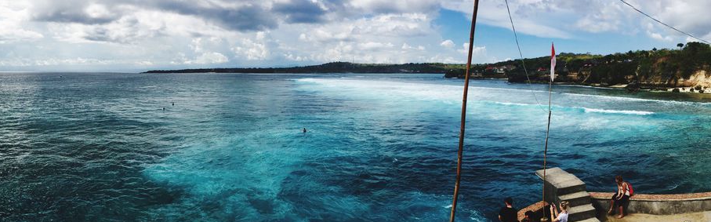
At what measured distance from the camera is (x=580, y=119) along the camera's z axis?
4066cm

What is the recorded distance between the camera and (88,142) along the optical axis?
31.4 m

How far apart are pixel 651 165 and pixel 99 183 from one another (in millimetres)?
29104

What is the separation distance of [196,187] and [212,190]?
3.06ft

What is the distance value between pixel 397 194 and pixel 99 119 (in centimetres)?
3958

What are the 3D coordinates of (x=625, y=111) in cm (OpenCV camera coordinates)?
(3247, 11, 4714)

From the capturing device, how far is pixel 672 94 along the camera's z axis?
247ft

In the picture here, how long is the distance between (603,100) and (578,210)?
65.9m

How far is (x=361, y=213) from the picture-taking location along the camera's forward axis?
1616cm

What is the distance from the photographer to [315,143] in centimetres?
3031

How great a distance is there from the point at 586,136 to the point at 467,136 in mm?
9278

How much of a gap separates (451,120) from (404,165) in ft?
67.4

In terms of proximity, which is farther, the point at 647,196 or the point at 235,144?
the point at 235,144

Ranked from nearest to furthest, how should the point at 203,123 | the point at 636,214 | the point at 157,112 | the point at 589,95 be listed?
1. the point at 636,214
2. the point at 203,123
3. the point at 157,112
4. the point at 589,95

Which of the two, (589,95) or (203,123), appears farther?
(589,95)

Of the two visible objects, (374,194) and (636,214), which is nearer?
(636,214)

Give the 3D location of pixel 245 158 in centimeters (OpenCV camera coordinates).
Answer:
(-680, 301, 2561)

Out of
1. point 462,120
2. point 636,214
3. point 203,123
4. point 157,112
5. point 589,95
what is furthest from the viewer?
point 589,95

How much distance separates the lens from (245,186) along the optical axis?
65.6 feet

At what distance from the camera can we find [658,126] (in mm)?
35086

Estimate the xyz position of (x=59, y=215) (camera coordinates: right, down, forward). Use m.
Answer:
(-11.67, 4.15, 16.53)

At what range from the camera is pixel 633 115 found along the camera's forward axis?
4321cm

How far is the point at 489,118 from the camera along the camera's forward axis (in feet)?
142
